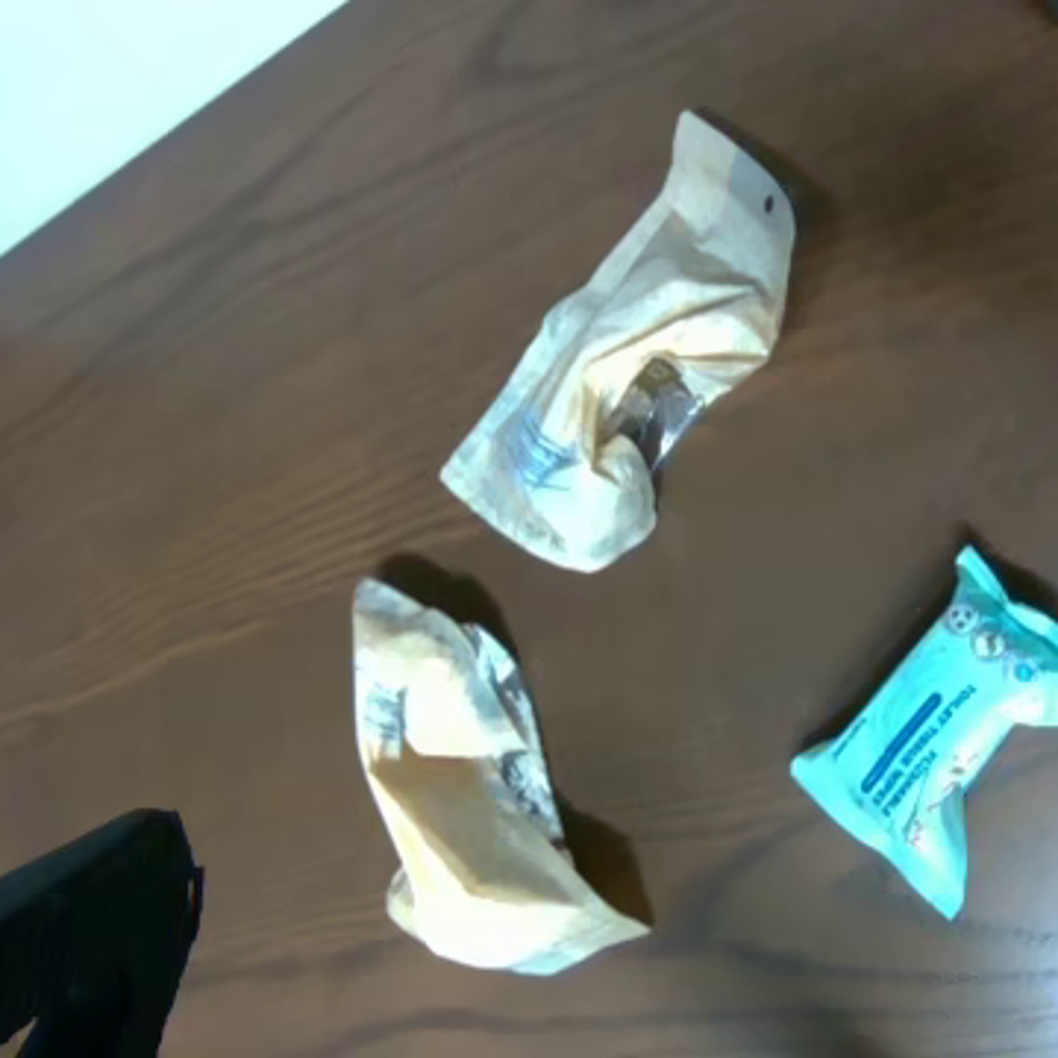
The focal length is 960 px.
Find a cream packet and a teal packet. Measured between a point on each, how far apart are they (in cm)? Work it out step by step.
Cream packet: pixel (653, 339), depth ~ 41.7 cm
Teal packet: pixel (994, 674), depth ~ 35.2 cm
Difference across the image ~ 18.5 cm
Depth difference = 41.7 - 35.2 = 6.5 cm
Distance = sqrt(difference across the image**2 + depth difference**2) = sqrt(18.5**2 + 6.5**2) = 19.6 cm
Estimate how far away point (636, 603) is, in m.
0.47
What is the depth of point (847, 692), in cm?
42.1
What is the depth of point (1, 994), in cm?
6.8
